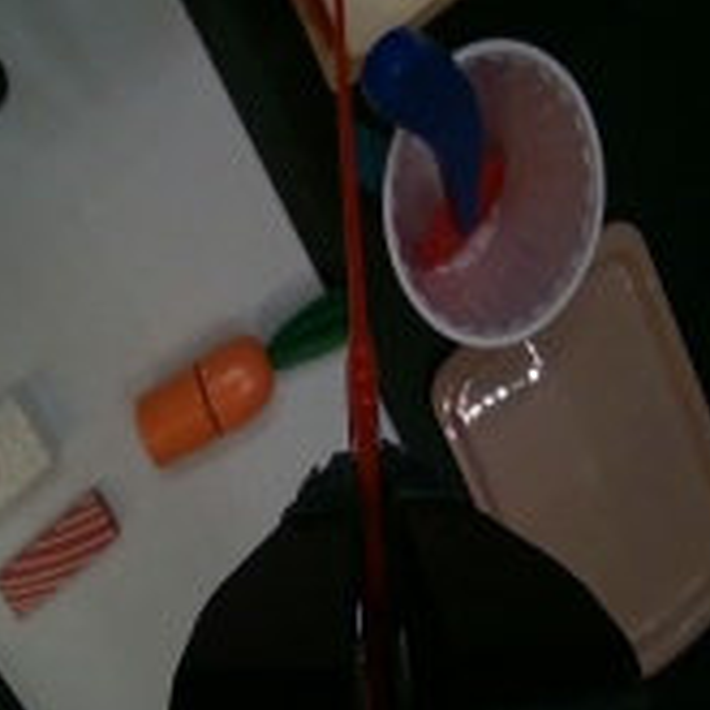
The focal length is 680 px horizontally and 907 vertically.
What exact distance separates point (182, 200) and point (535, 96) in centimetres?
19.6

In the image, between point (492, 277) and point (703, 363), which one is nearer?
point (492, 277)

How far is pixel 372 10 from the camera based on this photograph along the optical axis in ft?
0.941

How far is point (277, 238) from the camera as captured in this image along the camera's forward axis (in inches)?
15.72

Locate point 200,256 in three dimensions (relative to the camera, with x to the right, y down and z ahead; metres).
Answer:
(-0.090, -0.043, 0.394)

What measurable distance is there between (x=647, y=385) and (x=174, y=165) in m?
0.314

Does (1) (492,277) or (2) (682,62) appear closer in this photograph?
(1) (492,277)

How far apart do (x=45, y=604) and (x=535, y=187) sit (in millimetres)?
342

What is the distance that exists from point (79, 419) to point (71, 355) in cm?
2.9

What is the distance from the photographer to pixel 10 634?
40.7 centimetres

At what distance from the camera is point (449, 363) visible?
42.1 cm

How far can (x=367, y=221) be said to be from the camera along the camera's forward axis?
0.409m

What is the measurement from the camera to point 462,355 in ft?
1.384

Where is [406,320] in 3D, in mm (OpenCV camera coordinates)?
(32, -16, 421)

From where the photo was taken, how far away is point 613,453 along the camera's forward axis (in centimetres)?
44.8

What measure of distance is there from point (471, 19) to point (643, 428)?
0.225 metres

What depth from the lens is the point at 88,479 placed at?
401mm

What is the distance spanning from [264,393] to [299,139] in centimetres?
11.2

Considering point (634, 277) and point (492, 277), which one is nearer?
point (492, 277)

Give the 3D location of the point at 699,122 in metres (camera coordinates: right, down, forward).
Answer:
(0.213, -0.107, 0.428)

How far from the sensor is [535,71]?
30.9 cm
